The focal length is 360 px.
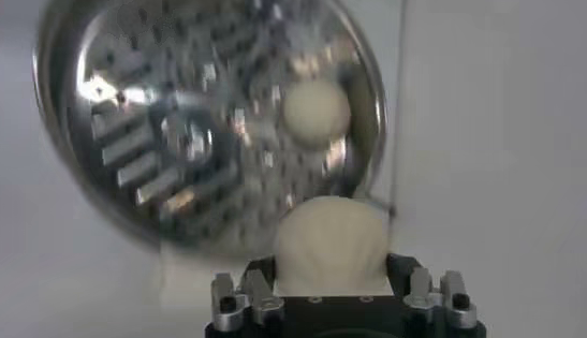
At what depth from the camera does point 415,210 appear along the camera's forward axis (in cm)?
54.5

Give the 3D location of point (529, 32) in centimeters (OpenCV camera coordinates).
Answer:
(29.6, -17.1, 42.9)

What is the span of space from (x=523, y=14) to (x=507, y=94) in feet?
0.356

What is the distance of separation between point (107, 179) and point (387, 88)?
482 millimetres

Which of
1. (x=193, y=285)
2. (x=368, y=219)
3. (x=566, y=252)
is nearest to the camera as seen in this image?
(x=368, y=219)

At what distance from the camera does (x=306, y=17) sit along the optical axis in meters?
0.400

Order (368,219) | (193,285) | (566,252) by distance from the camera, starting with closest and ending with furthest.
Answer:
(368,219)
(193,285)
(566,252)

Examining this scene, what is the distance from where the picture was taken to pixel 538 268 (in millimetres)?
350

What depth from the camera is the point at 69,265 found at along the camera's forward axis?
417 millimetres

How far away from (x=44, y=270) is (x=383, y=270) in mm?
386

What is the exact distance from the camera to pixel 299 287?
20.9 cm

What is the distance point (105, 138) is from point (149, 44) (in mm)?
103

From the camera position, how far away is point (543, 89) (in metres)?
0.394

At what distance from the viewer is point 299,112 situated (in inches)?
15.33

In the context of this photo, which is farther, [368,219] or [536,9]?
[536,9]

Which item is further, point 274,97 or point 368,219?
point 274,97

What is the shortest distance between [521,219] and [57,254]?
0.526 meters

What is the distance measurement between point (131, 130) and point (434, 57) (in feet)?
1.578

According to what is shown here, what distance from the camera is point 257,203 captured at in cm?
36.4

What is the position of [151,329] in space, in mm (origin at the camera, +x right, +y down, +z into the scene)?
(-169, 193, 431)

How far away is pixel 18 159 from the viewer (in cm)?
42.5

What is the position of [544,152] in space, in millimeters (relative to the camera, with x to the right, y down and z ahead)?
(278, -18, 374)
